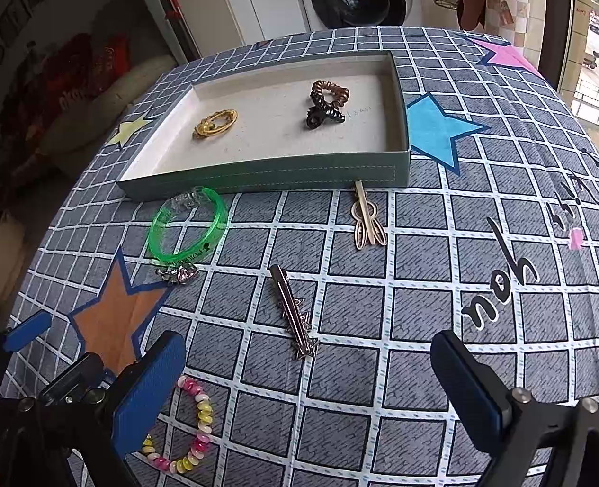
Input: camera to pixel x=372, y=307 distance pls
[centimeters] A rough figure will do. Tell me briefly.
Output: Relative to the camera, pixel x=372, y=307 sits at a depth of 17cm.
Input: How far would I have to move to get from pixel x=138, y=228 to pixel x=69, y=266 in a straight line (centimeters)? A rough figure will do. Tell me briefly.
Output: Straight-line distance, pixel x=138, y=228 to pixel x=69, y=266: 13cm.
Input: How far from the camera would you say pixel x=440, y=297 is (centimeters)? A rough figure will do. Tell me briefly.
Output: Measured from the camera, pixel x=440, y=297 is 16cm away.
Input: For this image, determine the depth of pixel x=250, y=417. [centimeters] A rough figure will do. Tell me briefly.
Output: Seen from the camera, pixel x=250, y=417 lies at a depth of 15cm.
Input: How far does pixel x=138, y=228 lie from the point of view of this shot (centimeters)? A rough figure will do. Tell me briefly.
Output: Pixel x=138, y=228 lies at roughly 26cm from the camera.
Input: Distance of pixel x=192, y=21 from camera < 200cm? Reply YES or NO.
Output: YES.
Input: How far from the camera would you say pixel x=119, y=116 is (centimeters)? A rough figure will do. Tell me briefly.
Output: The range from the camera to pixel x=119, y=116 is 100cm.
